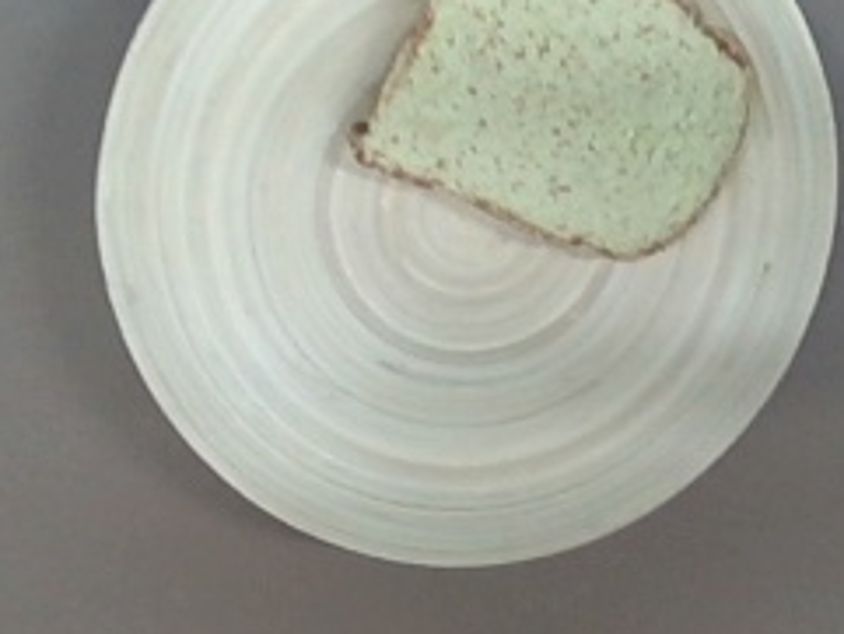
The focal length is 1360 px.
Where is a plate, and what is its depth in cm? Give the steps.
Pixel: (436, 387)
Endpoints: (136, 43), (801, 339)
Span in pixels = √((801 − 136)² + (339 − 43)²) = 728 px
Physical span ≈ 29.8 cm
Distance = focal length × physical span ÷ span in pixels = 1360 × 29.8 ÷ 728 = 55.7 cm
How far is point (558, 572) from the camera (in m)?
0.658
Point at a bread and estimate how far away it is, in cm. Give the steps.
Pixel: (558, 89)
Endpoints: (421, 17), (722, 174)
Span in pixels = √((722 − 421)² + (174 − 17)²) = 339 px
Physical span ≈ 13.7 cm
Distance = focal length × physical span ÷ span in pixels = 1360 × 13.7 ÷ 339 = 55.0 cm
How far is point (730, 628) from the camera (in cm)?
68.6
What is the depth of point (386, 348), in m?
0.585
